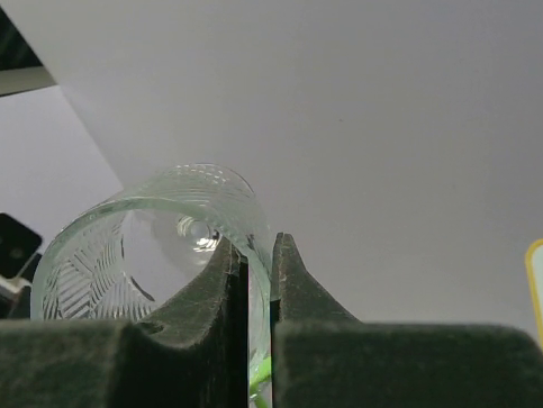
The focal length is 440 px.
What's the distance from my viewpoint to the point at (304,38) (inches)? About 25.0 inches.
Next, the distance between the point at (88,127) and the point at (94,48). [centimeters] Close to 19.5 centimeters.
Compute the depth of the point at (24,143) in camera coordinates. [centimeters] I'd estimate 89.9 centimeters.
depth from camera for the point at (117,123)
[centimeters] Estimated at 93.7 centimeters.
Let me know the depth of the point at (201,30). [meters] Its depth is about 0.722 meters.
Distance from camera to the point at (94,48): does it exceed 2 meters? No
